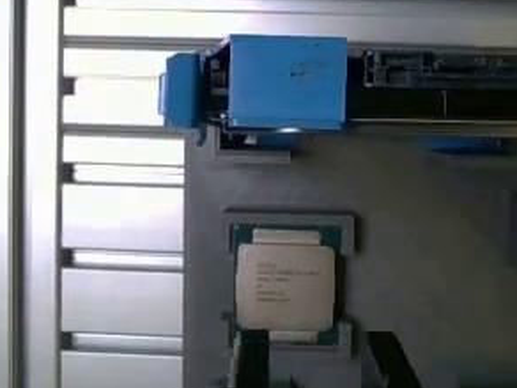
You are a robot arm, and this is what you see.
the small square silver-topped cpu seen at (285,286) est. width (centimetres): 4.2
